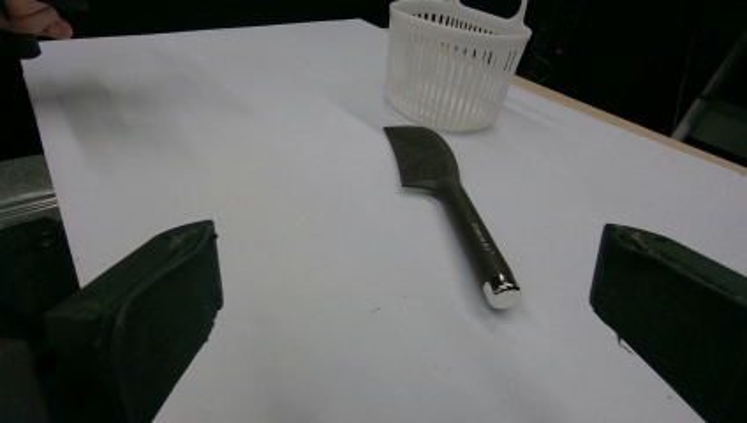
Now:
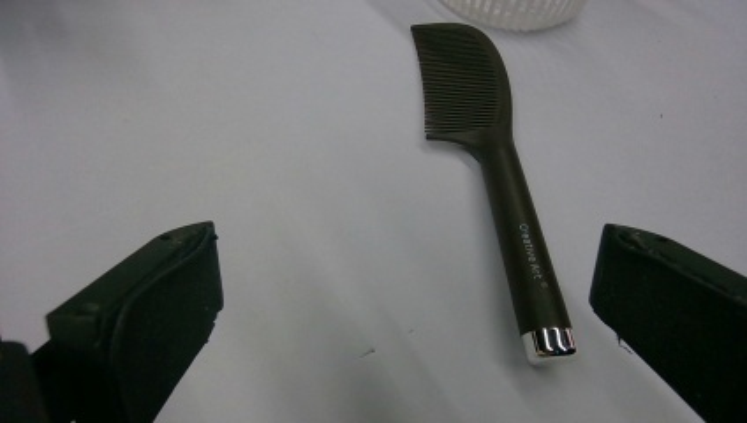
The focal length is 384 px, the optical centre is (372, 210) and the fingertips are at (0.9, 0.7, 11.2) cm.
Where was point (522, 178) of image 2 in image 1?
[471, 204]
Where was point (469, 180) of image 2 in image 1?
[435, 212]
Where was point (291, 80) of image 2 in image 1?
[299, 156]
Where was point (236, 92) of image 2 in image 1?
[258, 163]
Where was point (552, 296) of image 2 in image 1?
[497, 259]
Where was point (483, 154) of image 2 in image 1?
[443, 194]
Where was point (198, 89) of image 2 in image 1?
[229, 161]
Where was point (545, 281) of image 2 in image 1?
[493, 251]
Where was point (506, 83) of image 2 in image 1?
[452, 155]
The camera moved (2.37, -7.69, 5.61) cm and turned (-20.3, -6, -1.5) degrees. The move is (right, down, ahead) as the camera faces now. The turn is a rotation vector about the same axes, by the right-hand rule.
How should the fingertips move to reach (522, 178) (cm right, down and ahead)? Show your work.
Same point in image 1: (471, 204)
Lens distortion: small
Without the rotation = (471, 204) rotated by (20.3, 6, 1.5) degrees = (527, 62)
Shift in y = 62 - 178 = -116 px
Pixels from centre = 62 - 210 = -148 px
Depth = (focal length * move down - pixels from centre * move ahead) / shift = (384 * (-7.69) - (-148) * 5.61) / (-116) = (-2952.96 - (-830.28)) / (-116) = -2122.68 / (-116) = 18.3 cm
Right of the camera = (x - centre x) * depth / focal length = (522 - 372) * 18.3 / 384 = 7.1 cm
Down from the camera = (y - centre y) * depth / focal length = (178 - 210) * 18.3 / 384 = -1.5 cm
From the fingertips = (right, down, depth) - fingertips = (7.1, -1.5, 18.3) - (0.9, 0.7, 11.2) = (6.2, -2.2, 7.1) cm
If I closed now, would that point be between the fingertips? no
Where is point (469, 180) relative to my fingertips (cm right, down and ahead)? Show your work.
Same point in image 1: (435, 212)
Lens distortion: small
Without the rotation = (435, 212) rotated by (20.3, 6, 1.5) degrees = (485, 71)
Shift in y = 71 - 180 = -109 px
Pixels from centre = 71 - 210 = -139 px
Depth = (focal length * move down - pixels from centre * move ahead) / shift = (384 * (-7.69) - (-139) * 5.61) / (-109) = (-2952.96 - (-779.79)) / (-109) = -2173.17 / (-109) = 19.9 cm
Right of the camera = (x - centre x) * depth / focal length = (469 - 372) * 19.9 / 384 = 5.0 cm
Down from the camera = (y - centre y) * depth / focal length = (180 - 210) * 19.9 / 384 = -1.6 cm
From the fingertips = (right, down, depth) - fingertips = (5.0, -1.6, 19.9) - (0.9, 0.7, 11.2) = (4.1, -2.3, 8.7) cm
If I closed now, would that point be between the fingertips? no
